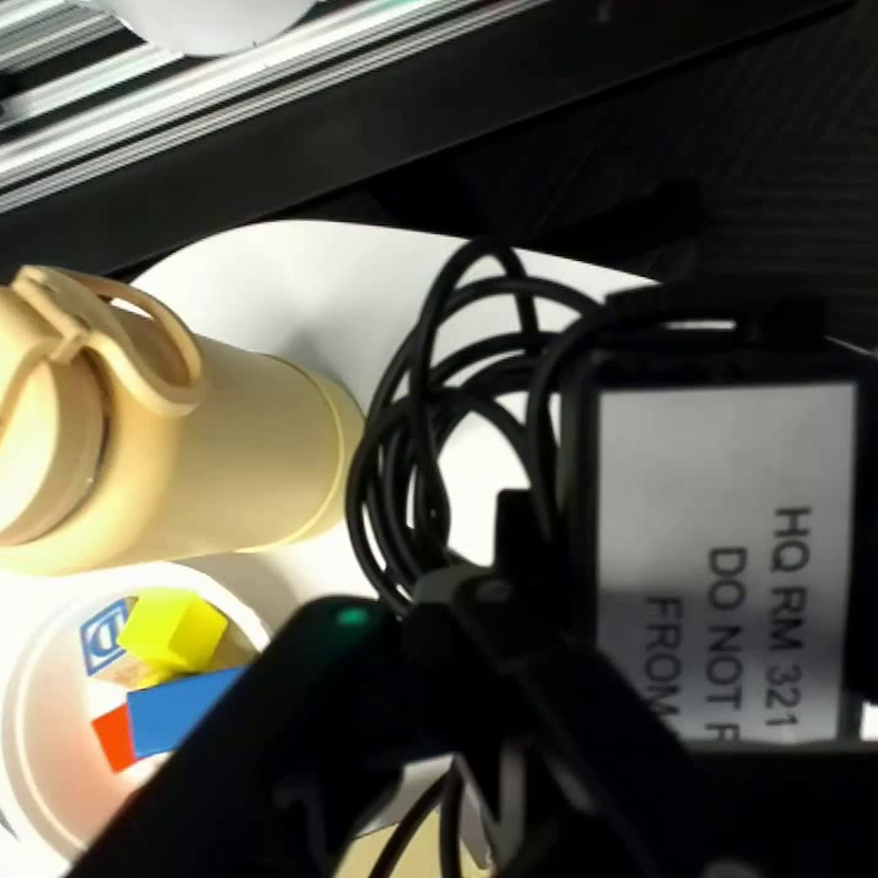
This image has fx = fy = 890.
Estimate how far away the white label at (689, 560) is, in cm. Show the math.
Actual size ≈ 3.8 cm
Opposite edges: (598, 559), (850, 564)
Apparent size = √((850 - 598)² + (564 - 559)²) = 252 px
Distance from the camera = focal length · actual size / apparent size = 890 · 3.8 / 252 = 13.4 cm
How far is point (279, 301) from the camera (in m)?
0.48
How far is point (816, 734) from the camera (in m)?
0.14
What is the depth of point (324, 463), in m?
0.41
